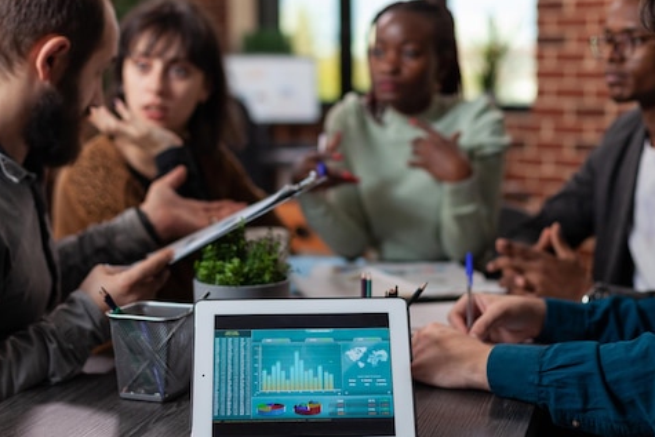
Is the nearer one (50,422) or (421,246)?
(50,422)

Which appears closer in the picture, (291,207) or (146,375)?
(146,375)

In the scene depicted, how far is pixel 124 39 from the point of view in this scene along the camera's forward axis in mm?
2403

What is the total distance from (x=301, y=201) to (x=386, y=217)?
0.22 metres

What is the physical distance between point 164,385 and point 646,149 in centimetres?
151

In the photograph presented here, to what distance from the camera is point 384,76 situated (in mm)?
2510

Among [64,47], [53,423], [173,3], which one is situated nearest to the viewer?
[53,423]

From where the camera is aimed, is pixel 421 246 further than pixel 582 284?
Yes

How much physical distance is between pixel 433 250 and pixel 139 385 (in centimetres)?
126

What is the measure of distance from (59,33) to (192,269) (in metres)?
0.54

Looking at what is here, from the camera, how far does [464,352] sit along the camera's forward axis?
1.46 metres

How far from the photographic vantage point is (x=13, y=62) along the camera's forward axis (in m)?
1.65

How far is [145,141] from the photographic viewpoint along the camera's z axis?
227 cm

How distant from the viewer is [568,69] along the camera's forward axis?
5.05 metres

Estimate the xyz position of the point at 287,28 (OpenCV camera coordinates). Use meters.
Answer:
(-0.25, -1.17, 6.32)

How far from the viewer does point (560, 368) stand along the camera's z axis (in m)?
1.36

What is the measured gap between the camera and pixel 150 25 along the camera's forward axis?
238cm

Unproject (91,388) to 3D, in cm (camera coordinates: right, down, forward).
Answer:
(-34, 24, 148)

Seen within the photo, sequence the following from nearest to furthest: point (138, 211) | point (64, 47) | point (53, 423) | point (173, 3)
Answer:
point (53, 423) < point (64, 47) < point (138, 211) < point (173, 3)

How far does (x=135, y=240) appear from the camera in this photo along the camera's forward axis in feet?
6.67

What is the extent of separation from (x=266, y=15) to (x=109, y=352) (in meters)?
4.85

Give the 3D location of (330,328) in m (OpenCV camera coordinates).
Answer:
(0.00, 0.14, 1.30)

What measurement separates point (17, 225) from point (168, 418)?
1.49ft
